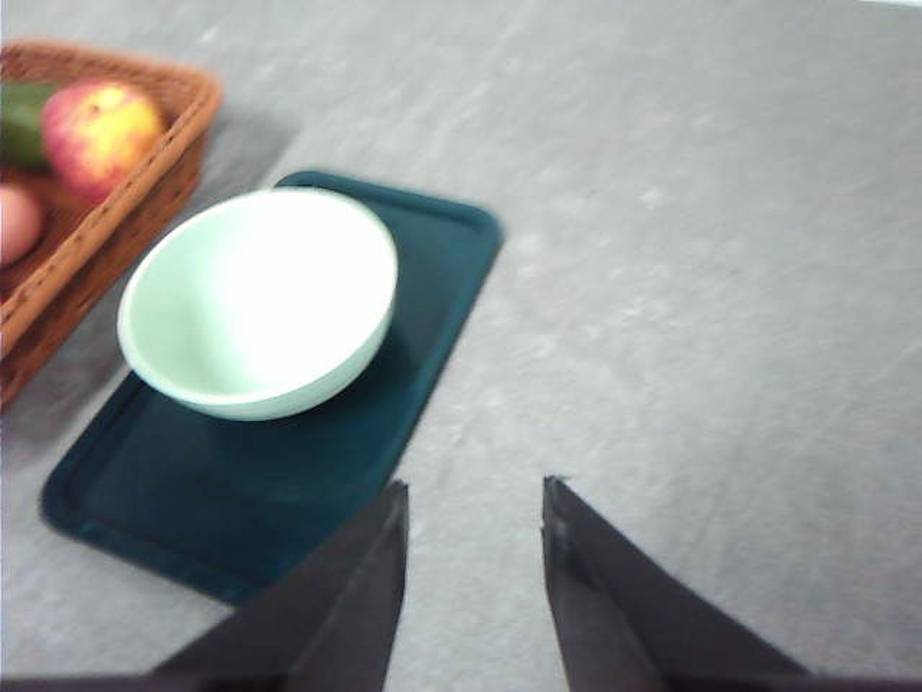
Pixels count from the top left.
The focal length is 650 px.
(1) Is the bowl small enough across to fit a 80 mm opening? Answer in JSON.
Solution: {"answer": false}
